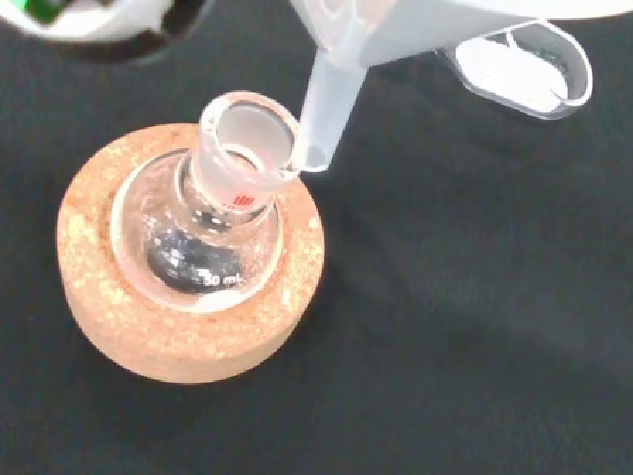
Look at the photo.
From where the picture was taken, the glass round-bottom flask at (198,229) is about 9 in away.
